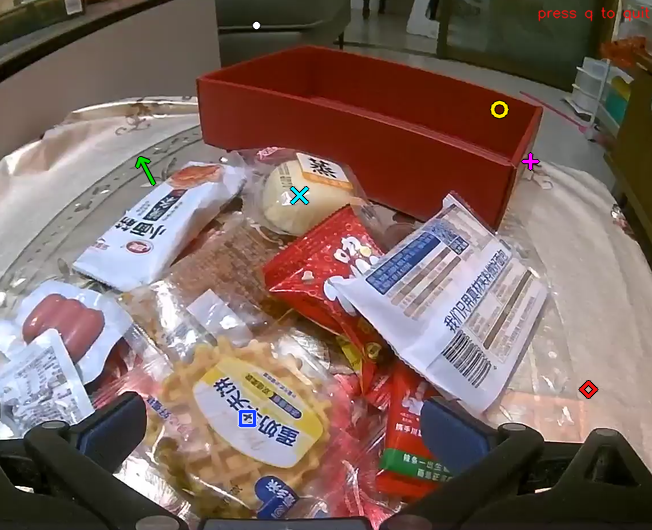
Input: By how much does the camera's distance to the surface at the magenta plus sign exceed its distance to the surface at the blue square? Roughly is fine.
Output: By about 25 centimetres.
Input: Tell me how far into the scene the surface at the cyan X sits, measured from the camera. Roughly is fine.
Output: The camera is 25 centimetres from the surface at the cyan X.
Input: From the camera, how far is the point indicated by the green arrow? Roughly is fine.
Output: About 37 centimetres from the camera.
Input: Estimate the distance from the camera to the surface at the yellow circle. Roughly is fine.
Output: Close to 38 centimetres.
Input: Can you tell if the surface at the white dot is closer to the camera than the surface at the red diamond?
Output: No
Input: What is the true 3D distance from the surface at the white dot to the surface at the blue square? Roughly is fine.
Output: My estimate is 92 centimetres.
